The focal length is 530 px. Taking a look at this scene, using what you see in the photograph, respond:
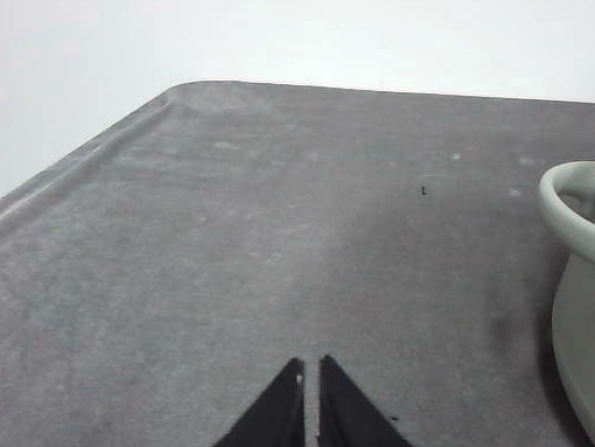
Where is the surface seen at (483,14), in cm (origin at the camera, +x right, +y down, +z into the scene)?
(22.6, -25.3, 64.9)

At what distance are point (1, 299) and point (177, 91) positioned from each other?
481 mm

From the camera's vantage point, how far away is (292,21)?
2.310 feet

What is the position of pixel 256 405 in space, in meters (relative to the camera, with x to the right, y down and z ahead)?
(-0.008, 0.035, 0.101)

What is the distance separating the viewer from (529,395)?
10.54 inches

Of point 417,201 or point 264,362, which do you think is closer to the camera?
point 264,362

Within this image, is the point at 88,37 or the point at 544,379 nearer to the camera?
the point at 544,379

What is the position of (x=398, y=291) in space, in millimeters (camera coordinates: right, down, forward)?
(66, 45, 345)

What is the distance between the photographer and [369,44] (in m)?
0.697

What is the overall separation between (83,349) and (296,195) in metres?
0.224

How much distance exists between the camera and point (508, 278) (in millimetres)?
355

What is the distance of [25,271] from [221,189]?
0.561 feet

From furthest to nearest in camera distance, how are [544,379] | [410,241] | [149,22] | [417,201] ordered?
[149,22]
[417,201]
[410,241]
[544,379]

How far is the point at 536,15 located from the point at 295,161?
1.177 ft

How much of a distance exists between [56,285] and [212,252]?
0.104m

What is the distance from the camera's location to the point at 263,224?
16.70 inches

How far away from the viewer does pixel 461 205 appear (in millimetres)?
444

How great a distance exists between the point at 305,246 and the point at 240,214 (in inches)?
2.85

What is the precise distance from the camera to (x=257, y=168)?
0.516 meters

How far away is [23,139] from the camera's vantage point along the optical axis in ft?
2.679

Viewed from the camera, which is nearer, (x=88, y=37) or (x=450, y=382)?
(x=450, y=382)

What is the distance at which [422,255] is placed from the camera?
1.253 feet

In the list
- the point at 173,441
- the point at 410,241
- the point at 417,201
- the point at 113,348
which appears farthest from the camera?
the point at 417,201
